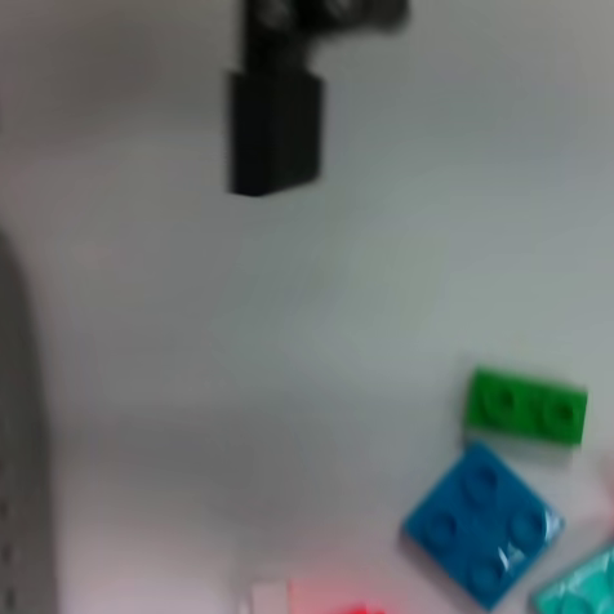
1. How wide is the blue block at <483, 523> from the gripper's point of view?
Roughly 31 millimeters
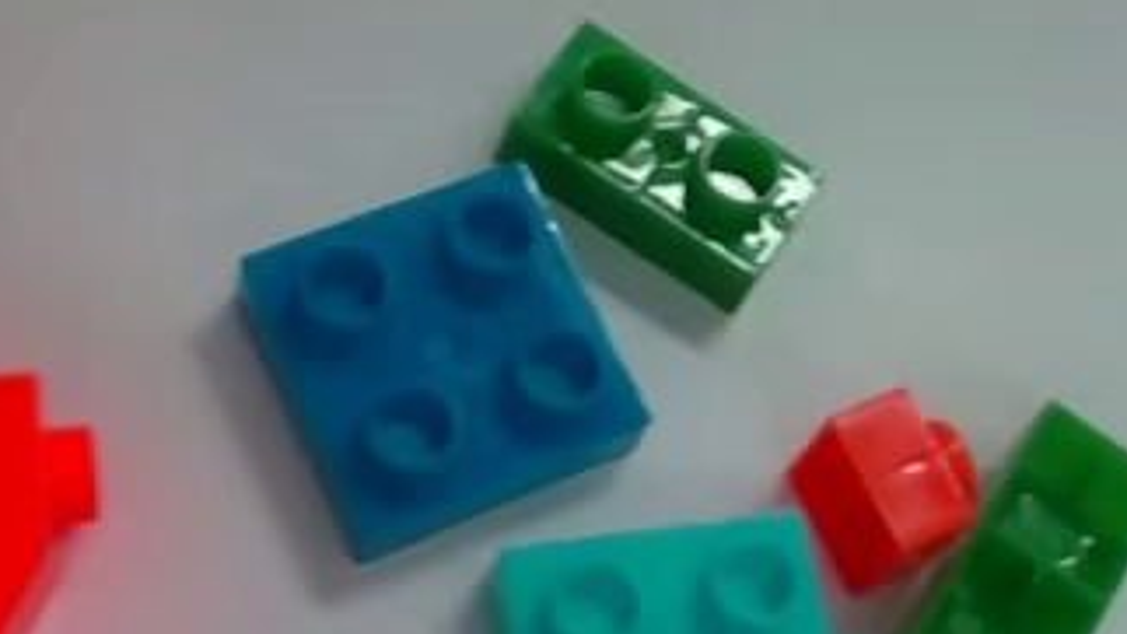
2. How wide is the bright red block at <887, 478> from the gripper's point of view?
Roughly 17 millimeters
